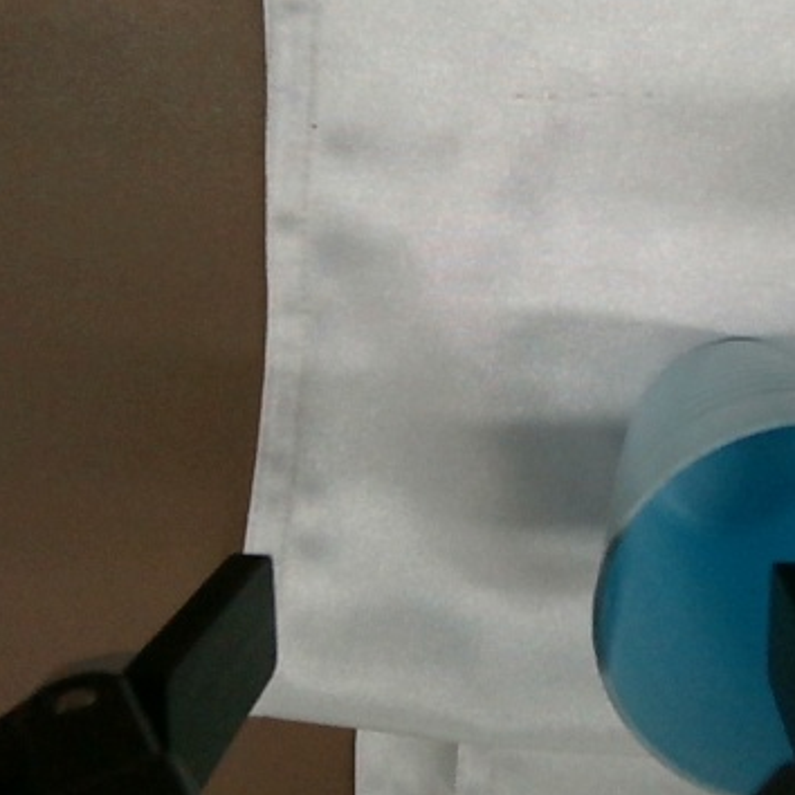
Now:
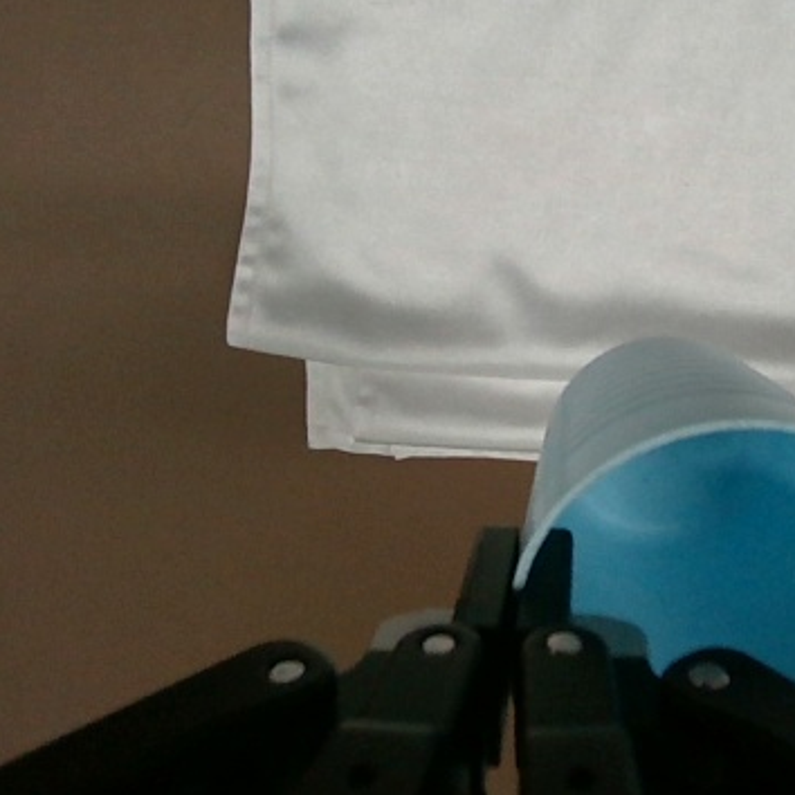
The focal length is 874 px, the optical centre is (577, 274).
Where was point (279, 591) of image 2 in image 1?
out of view
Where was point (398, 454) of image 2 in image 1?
out of view
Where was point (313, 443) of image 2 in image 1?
out of view
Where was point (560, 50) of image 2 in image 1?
out of view
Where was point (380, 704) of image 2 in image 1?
on the gripper
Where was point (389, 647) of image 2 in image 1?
on the gripper
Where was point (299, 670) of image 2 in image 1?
on the gripper
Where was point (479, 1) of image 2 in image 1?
[719, 100]
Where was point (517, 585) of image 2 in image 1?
on the gripper
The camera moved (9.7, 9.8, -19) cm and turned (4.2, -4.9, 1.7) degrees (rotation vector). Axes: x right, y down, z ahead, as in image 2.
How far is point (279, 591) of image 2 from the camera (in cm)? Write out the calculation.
Match in image 1: out of view, so can't triangulate
Depth ≈ 44.8 cm
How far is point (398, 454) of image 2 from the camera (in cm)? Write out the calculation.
Match in image 1: out of view, so can't triangulate
Depth ≈ 43.0 cm
